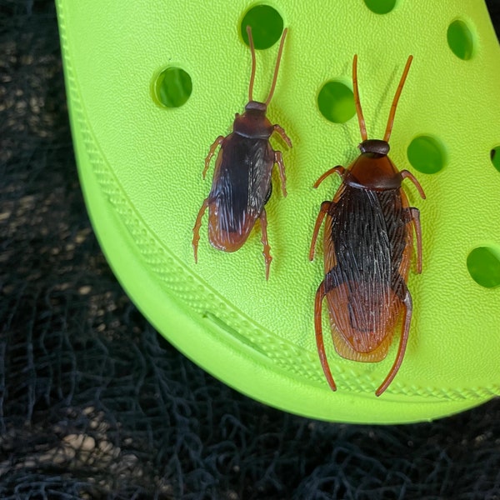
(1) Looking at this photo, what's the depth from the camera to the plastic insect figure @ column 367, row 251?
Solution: 201 mm
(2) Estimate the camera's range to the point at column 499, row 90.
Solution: 238 mm
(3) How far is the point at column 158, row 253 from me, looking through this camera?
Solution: 218 mm
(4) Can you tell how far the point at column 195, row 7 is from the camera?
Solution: 220 mm
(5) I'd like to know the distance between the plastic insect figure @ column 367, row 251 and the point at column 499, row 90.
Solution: 74 mm
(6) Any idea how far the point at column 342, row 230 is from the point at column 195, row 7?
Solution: 73 mm
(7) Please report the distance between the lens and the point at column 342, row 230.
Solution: 203 mm
